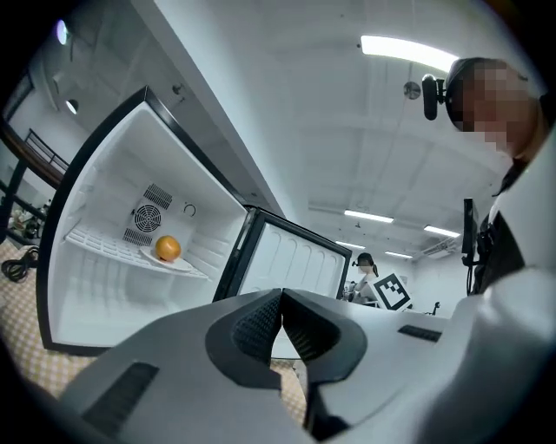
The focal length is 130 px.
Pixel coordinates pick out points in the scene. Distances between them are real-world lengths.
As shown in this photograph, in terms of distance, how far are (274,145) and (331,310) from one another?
2.315 m

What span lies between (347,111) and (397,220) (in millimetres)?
3526

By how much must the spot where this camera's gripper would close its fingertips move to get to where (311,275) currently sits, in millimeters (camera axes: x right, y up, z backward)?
(104, -129, -321)

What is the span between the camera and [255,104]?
1.319 m

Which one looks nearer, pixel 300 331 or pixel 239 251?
pixel 300 331

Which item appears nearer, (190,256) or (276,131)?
(190,256)

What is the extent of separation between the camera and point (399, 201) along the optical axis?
274.4 centimetres

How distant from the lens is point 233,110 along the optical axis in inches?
41.40

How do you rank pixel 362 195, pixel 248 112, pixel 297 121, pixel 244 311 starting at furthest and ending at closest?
pixel 362 195 → pixel 297 121 → pixel 248 112 → pixel 244 311

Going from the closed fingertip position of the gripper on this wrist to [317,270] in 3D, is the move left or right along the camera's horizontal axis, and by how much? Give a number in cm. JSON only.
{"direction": "right", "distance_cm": 12.9}

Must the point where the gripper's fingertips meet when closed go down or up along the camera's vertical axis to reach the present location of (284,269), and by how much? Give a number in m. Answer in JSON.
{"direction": "down", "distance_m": 0.095}

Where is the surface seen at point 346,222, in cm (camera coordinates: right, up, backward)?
(244.0, 2.4, -446.9)

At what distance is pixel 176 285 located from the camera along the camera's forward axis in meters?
0.376

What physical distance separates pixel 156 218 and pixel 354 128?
2937mm

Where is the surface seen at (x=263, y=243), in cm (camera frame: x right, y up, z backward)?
(-4.8, -6.3, -40.0)

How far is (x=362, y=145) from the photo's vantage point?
210.1cm

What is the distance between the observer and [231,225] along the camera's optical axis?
40.9 centimetres

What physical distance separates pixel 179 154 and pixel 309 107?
2632 mm

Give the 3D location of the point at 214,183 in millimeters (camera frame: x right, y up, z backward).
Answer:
(-157, 96, -291)

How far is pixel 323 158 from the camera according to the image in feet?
9.035

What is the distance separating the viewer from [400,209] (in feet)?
9.625

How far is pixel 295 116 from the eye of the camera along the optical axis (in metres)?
2.083

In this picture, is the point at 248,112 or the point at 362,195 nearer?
the point at 248,112

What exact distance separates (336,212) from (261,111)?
3.737m

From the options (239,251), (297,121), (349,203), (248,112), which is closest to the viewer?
(239,251)

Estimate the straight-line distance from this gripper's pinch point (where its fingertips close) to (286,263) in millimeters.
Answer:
312

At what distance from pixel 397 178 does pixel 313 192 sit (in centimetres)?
228.8
